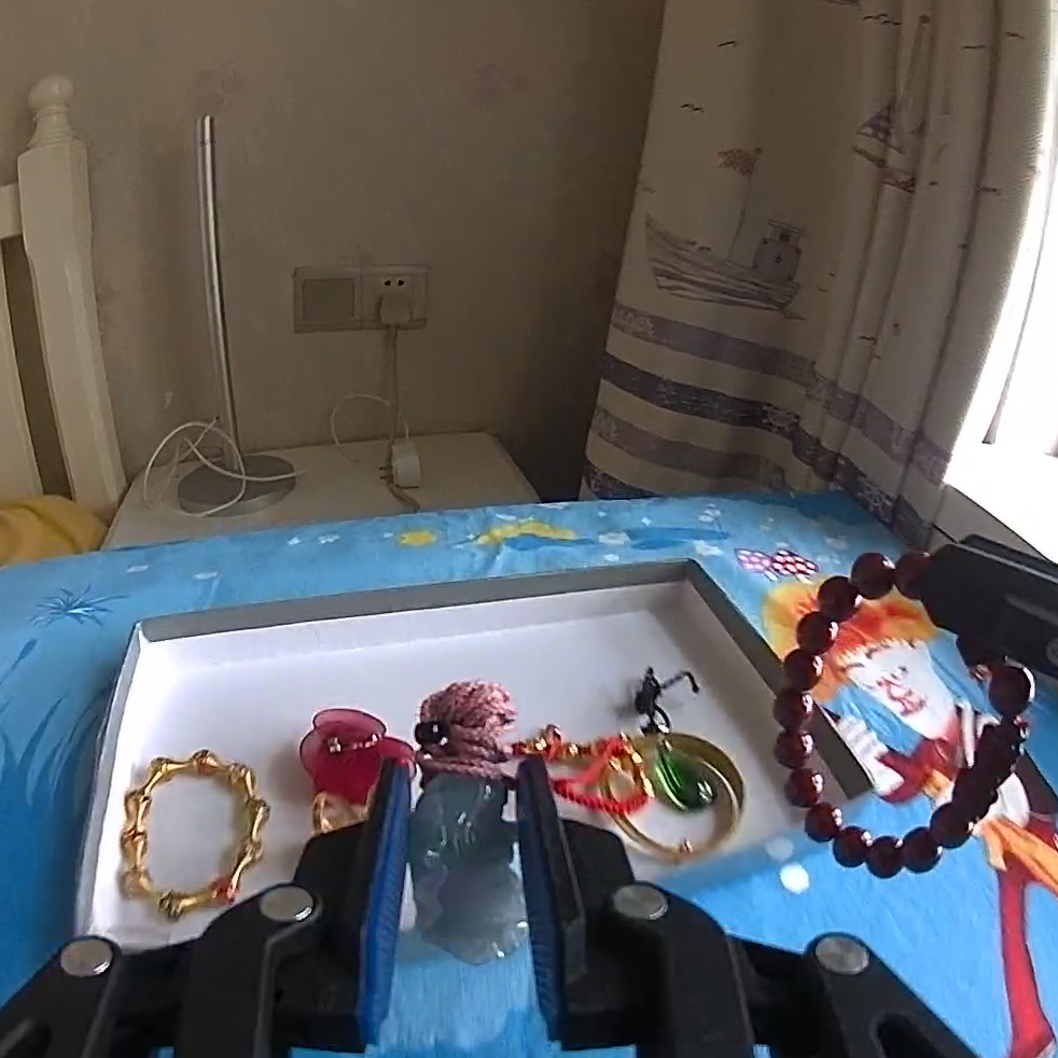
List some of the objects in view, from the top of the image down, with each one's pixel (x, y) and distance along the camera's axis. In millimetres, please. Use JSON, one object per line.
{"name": "white tray", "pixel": [571, 650], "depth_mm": 336}
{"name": "red hair clip", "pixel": [344, 752], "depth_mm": 249}
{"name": "green pendant", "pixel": [678, 779], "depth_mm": 261}
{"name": "gold bangle", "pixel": [729, 784], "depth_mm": 254}
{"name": "red string bracelet", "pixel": [583, 789], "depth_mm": 251}
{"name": "gold bangle", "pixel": [136, 880], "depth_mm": 212}

